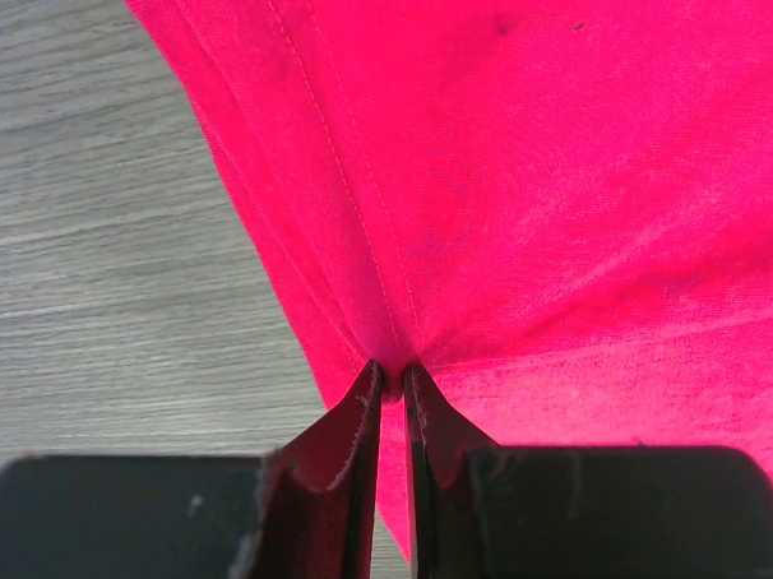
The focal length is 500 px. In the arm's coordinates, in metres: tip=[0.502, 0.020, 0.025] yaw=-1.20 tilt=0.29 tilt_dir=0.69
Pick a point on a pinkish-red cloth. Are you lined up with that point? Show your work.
Pinkish-red cloth: pixel (546, 200)
Spot straight below the gripper: (397, 358)
Offset right in the image ≈ 0.036 m
Offset up in the image ≈ 0.052 m
Image right, in the arm's axes = (cos(yaw), sin(yaw)) = (cos(-1.20), sin(-1.20)) = (0.362, -0.932)
Image up, in the arm's axes = (-sin(yaw), cos(yaw)) = (0.932, 0.362)
Move = offset right × image right + offset up × image up = 0.036 × (0.362, -0.932) + 0.052 × (0.932, 0.362) = (0.061, -0.015) m
Target = tip + move = (0.502, 0.020) + (0.061, -0.015) = (0.563, 0.005) m
Length of the move = √(0.061² + (-0.015)²) = 0.063 m
Lined up (within 0.02 m)? 0.063 ≥ 0.02, so no
